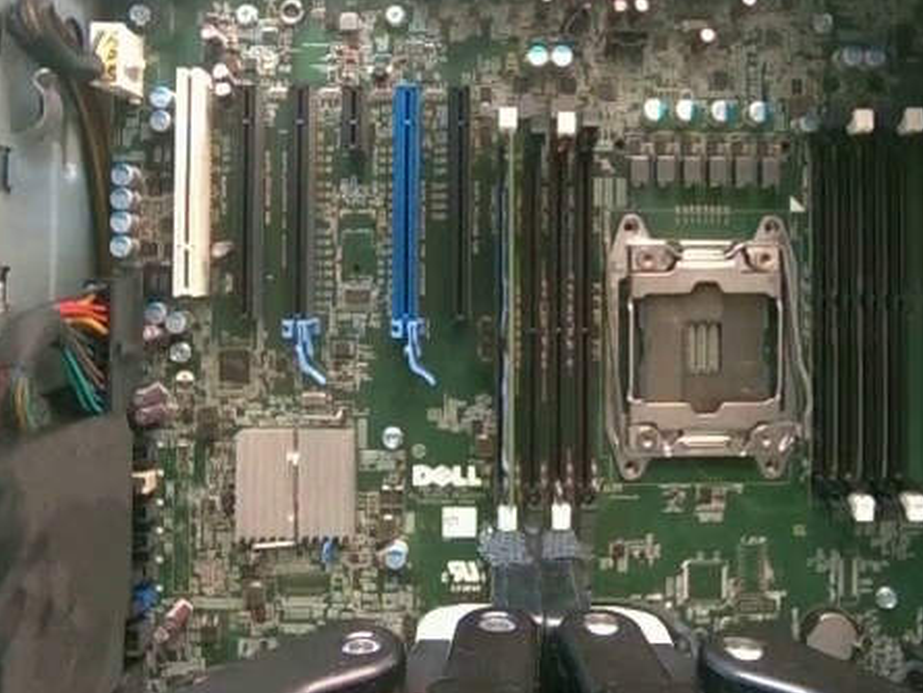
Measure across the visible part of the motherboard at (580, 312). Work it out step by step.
Actual size ≈ 30.5 cm
Edge pixels: (147, 320), (916, 307)
Apparent size = √((916 - 147)² + (320 - 307)²) = 769 px
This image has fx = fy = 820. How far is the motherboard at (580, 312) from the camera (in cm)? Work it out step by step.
Distance = focal length · actual size / apparent size = 820 · 30.5 / 769 = 32.5 cm
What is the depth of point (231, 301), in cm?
32.2
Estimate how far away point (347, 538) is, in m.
0.318
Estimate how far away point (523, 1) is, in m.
0.329
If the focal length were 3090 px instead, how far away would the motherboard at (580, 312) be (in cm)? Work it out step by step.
Distance = focal length · actual size / apparent size = 3090 · 30.5 / 769 = 122.6 cm
